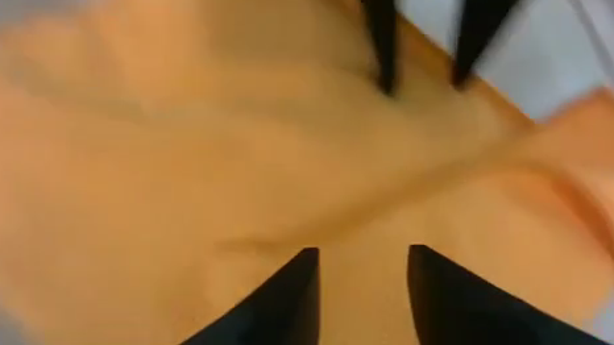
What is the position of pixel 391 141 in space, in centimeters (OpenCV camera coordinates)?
(3.7, -1.3, 18.2)

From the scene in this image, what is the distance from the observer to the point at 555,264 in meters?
0.153

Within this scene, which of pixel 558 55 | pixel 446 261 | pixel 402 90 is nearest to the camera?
pixel 446 261

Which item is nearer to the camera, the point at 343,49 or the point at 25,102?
the point at 25,102

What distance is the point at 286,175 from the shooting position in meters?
0.167

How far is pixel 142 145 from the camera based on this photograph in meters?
0.162

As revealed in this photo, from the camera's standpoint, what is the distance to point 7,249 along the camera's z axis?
138 millimetres

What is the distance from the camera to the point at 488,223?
6.35 inches

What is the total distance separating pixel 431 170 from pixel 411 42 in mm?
65

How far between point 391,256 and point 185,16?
135 millimetres

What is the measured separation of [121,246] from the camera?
0.474 feet

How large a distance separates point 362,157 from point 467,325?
11.2 centimetres

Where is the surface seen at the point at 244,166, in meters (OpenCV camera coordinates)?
(-0.024, -0.002, 0.165)

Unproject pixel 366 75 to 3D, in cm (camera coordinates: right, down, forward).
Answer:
(2.7, -4.3, 19.3)

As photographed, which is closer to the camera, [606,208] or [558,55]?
[606,208]

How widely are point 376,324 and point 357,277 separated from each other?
1.8cm

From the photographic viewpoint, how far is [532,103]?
0.210m

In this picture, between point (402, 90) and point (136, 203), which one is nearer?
point (136, 203)

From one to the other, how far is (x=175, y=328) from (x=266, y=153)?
71mm

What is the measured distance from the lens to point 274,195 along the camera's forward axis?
0.533 feet

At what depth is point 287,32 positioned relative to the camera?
0.197 m

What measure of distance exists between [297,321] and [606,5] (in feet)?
0.974

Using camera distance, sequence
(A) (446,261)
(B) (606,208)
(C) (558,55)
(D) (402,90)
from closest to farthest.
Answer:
(A) (446,261) → (B) (606,208) → (D) (402,90) → (C) (558,55)
